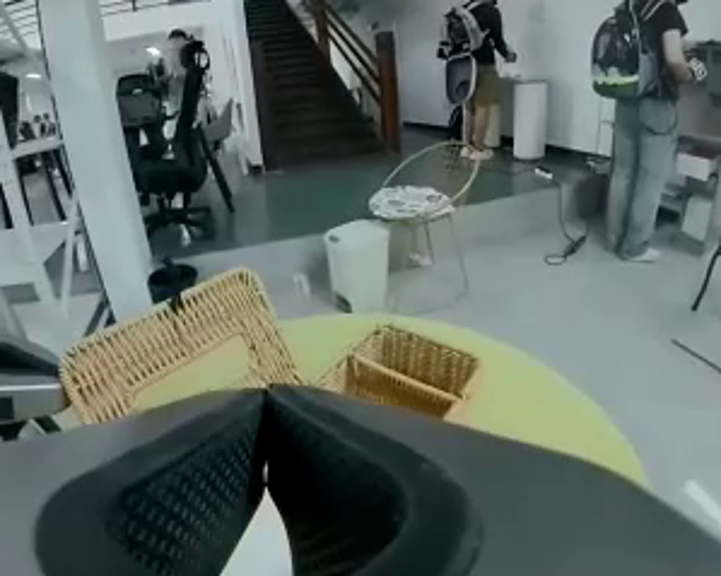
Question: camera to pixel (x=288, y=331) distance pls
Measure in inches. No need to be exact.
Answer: 23

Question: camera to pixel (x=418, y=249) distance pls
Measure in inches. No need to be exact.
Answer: 86

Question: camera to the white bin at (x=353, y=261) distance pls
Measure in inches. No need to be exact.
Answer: 65

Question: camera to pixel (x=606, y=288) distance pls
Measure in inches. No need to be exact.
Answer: 76

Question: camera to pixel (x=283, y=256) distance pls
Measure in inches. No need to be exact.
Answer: 77

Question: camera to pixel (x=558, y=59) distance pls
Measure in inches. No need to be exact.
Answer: 110

